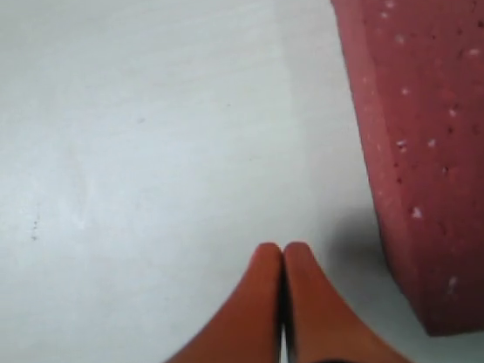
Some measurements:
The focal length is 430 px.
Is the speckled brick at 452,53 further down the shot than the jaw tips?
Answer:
No.
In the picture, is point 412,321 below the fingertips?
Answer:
Yes.
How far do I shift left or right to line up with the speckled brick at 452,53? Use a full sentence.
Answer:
For the fingers to line up with the speckled brick at 452,53, the hand should shift 0.040 meters to the right.
